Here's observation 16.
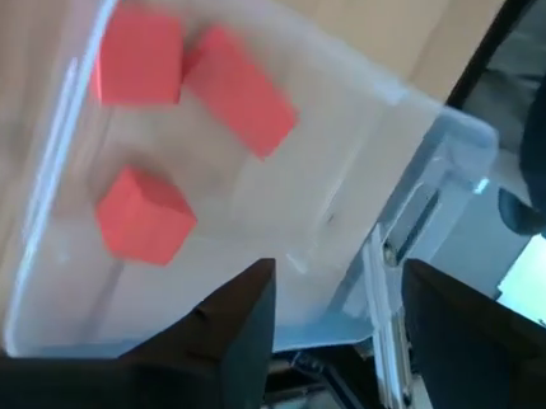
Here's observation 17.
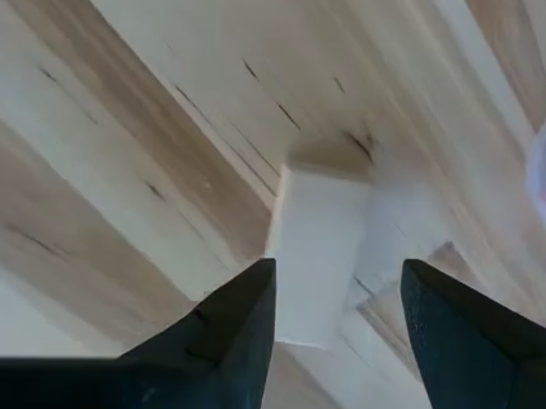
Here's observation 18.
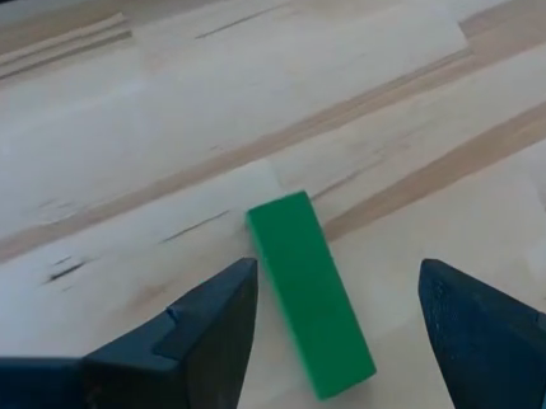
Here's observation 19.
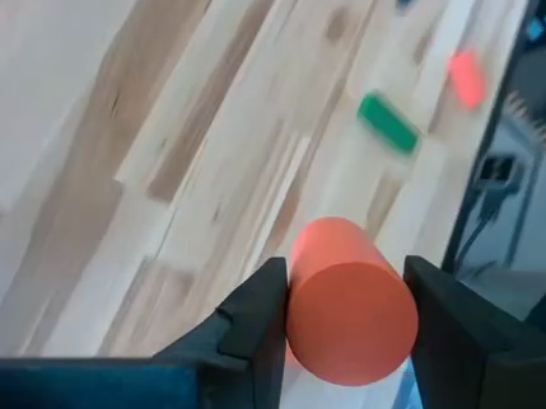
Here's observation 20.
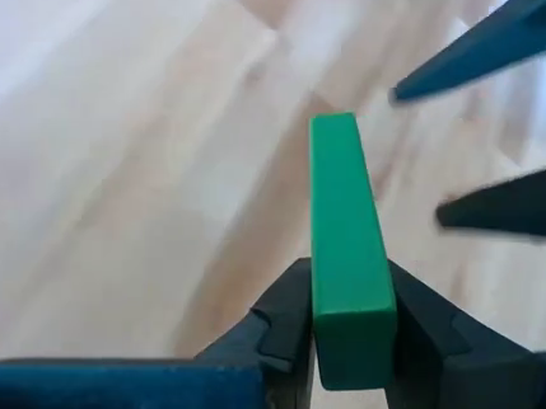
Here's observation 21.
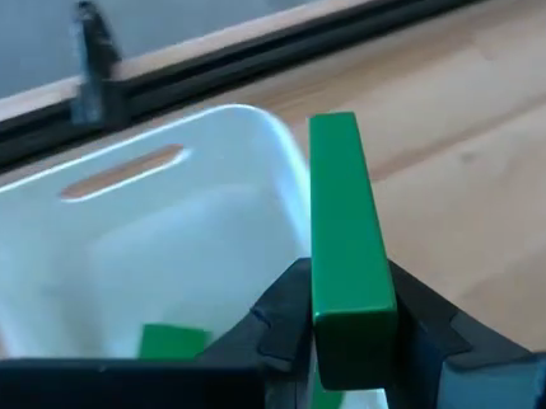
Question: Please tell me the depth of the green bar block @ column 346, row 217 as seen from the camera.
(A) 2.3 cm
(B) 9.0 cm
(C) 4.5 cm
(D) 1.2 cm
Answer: (B)

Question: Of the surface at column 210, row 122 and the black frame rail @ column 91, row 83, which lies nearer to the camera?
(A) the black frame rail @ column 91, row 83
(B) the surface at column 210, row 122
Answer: (B)

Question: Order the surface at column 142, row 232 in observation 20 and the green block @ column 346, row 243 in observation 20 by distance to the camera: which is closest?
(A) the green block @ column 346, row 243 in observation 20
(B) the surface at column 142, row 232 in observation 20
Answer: (A)

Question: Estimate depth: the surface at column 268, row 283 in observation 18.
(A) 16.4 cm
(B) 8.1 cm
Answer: (A)

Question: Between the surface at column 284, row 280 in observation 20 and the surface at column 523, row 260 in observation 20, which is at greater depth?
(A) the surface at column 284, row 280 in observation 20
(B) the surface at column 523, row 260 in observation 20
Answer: (B)

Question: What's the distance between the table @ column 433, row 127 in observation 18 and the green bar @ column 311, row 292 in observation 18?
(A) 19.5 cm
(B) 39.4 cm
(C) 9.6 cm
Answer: (C)

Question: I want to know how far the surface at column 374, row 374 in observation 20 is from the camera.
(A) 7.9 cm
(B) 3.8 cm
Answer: (A)

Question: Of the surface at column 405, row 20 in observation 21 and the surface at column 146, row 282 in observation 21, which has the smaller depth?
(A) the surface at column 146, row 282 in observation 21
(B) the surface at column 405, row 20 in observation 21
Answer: (A)

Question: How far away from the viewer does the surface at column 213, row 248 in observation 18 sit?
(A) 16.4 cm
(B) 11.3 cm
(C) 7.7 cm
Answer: (A)

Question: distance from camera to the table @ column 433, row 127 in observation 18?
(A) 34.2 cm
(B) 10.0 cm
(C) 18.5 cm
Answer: (C)

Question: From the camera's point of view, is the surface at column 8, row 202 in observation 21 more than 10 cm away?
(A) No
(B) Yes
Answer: (B)

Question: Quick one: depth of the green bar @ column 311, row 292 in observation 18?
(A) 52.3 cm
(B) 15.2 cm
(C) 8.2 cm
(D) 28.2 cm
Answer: (B)

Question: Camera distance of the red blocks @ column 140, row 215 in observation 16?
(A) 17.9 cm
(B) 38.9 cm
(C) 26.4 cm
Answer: (A)

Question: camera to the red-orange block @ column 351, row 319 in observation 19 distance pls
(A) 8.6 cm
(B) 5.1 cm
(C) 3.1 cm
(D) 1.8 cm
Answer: (A)

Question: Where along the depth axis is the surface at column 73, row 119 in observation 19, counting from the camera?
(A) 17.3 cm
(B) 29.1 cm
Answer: (B)

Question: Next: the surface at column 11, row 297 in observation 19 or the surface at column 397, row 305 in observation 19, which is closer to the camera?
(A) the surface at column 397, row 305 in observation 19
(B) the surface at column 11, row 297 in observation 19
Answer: (A)

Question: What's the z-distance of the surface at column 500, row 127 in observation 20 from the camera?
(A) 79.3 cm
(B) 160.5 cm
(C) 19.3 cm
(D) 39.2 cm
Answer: (D)

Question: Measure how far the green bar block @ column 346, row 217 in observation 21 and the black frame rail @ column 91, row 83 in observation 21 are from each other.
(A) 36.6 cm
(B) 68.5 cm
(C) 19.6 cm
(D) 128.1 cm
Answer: (C)

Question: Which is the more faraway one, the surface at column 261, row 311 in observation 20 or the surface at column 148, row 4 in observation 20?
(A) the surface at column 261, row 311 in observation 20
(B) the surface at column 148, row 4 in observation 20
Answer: (B)

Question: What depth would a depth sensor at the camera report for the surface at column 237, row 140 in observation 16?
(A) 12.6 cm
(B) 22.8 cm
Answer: (B)

